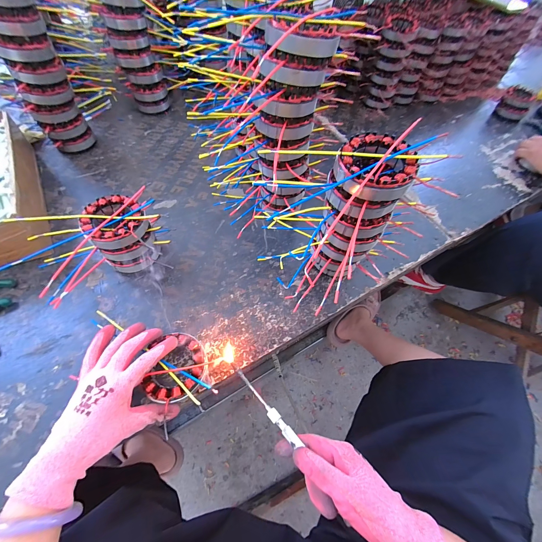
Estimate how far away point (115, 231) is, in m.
0.365
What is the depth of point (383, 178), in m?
0.266
